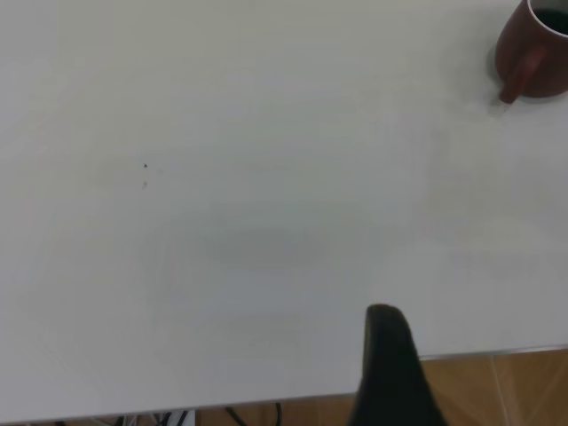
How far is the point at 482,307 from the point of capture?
0.483m

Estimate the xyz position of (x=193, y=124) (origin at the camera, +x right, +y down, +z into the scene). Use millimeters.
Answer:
(-100, -98, 564)

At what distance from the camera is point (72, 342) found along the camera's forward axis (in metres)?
0.471

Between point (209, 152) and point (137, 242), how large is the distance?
11.7 cm

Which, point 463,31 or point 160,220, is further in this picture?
point 463,31

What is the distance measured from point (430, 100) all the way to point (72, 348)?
0.423 m

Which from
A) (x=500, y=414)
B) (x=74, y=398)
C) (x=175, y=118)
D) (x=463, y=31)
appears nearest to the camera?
(x=74, y=398)

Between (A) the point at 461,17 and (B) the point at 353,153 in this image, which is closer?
(B) the point at 353,153

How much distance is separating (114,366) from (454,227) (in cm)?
32.9

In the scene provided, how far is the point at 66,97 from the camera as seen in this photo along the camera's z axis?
57.9cm

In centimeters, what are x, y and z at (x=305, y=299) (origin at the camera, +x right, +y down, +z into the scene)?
(1.4, 7.2, 48.6)

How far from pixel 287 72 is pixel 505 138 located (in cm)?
23.8

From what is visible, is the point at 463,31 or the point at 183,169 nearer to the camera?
the point at 183,169

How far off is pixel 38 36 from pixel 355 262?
435 mm

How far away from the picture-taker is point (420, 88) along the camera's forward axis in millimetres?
583

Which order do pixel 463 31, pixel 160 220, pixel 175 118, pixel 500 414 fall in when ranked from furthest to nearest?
pixel 500 414 → pixel 463 31 → pixel 175 118 → pixel 160 220

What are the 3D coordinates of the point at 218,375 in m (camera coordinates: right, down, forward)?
(-0.060, 0.132, 0.459)

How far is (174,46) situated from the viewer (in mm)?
608

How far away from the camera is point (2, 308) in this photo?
483mm

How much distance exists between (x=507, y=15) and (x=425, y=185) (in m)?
0.247

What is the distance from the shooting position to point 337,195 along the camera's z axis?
529mm

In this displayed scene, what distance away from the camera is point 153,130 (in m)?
0.562

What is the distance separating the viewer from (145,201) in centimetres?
52.8
